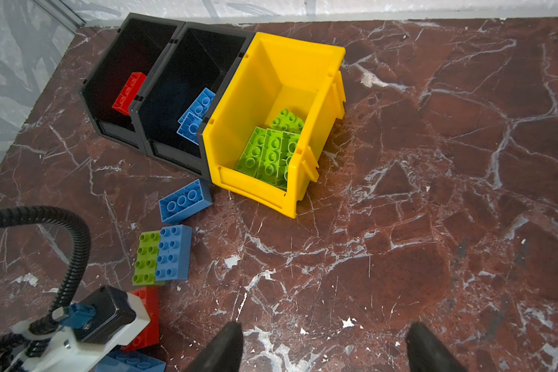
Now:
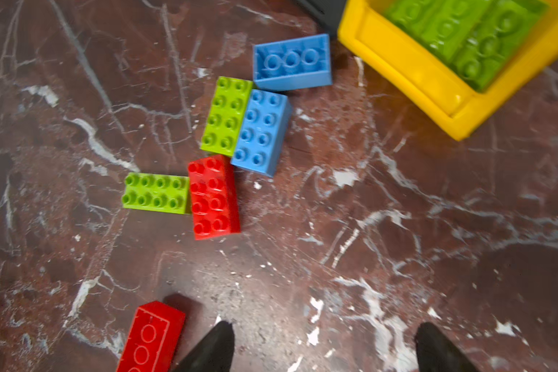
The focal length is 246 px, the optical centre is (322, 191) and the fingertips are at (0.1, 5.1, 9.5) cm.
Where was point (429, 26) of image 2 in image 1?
[265, 156]
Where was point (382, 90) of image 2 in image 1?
[244, 197]
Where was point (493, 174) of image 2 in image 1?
[316, 224]
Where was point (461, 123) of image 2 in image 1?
[287, 209]
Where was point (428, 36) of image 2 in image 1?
[262, 162]
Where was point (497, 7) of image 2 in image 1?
[287, 140]
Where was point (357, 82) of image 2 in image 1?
[228, 197]
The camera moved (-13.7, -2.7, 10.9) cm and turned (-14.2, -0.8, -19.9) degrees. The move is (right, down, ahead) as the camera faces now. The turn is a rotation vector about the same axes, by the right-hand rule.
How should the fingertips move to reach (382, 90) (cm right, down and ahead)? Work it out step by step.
Match in image 1: (244, 197)
Lens distortion: small
Without the rotation = (244, 197) rotated by (14.2, 0.8, 19.9) degrees = (258, 109)
Shift in x = 258 − 382 = -124 px
Pixels from centre = 258 − 322 = -64 px
Depth = (focal length × move right − pixels from centre × move ahead) / shift = (246 × (-13.7) − (-64) × 10.9) / (-124) = (-3370.2 − (-697.6)) / (-124) = -2672.6 / (-124) = 21.6 cm
Right of the camera ≈ 5.3 cm
Down from the camera ≈ -8.3 cm
From the fingertips = (right, down, depth) − fingertips = (5.3, -8.3, 21.6) − (0.1, 5.1, 9.5) = (5.2, -13.4, 12.1) cm
Between the fingers? no
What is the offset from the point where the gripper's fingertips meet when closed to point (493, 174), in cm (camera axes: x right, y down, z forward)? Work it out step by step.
Match in image 1: (316, 224)
Lens distortion: small
Without the rotation = (316, 224) rotated by (14.2, 0.8, 19.9) degrees = (319, 161)
Shift in x = 319 − 493 = -174 px
Pixels from centre = 319 − 322 = -3 px
Depth = (focal length × move right − pixels from centre × move ahead) / shift = (246 × (-13.7) − (-3) × 10.9) / (-174) = (-3370.2 − (-32.7)) / (-174) = -3337.5 / (-174) = 19.2 cm
Right of the camera = (x − centre x) × depth / focal length = (493 − 322) × 19.2 / 246 = 13.3 cm
Down from the camera = (y − centre y) × depth / focal length = (174 − 191) × 19.2 / 246 = -1.3 cm
From the fingertips = (right, down, depth) − fingertips = (13.3, -1.3, 19.2) − (0.1, 5.1, 9.5) = (13.2, -6.4, 9.7) cm
Between the fingers? no
